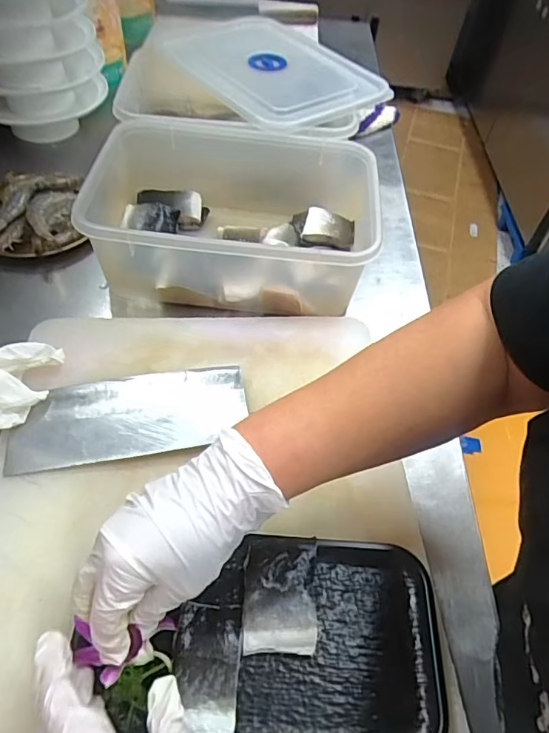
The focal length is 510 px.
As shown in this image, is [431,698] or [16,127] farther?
[16,127]

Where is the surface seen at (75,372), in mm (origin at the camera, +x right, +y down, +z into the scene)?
(-191, 6, 488)

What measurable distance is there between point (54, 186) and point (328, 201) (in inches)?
13.70

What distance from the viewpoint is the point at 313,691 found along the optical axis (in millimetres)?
325

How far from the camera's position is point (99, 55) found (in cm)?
74.5

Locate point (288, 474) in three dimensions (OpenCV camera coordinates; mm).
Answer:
(8, 64, 303)

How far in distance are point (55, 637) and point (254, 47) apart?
79.4 centimetres

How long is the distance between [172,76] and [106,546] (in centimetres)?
68.7

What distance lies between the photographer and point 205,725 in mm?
306

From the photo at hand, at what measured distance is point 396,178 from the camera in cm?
75.2

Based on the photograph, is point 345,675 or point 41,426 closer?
point 345,675

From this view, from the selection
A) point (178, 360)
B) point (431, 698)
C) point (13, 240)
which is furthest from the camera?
point (13, 240)

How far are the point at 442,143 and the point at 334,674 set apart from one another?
7.495 ft

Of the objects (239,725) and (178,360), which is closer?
(239,725)

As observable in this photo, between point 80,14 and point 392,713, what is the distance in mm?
847

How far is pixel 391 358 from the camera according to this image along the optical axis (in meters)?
0.33

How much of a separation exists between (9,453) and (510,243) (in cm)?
182.4

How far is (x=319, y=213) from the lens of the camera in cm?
60.0

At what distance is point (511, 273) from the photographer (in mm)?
315

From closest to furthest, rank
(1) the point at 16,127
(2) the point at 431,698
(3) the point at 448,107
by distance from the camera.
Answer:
(2) the point at 431,698 → (1) the point at 16,127 → (3) the point at 448,107

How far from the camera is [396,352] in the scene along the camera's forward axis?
12.88 inches

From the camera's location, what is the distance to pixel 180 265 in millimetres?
514

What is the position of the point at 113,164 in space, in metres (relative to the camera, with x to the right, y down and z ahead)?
(-0.182, -0.228, 0.577)
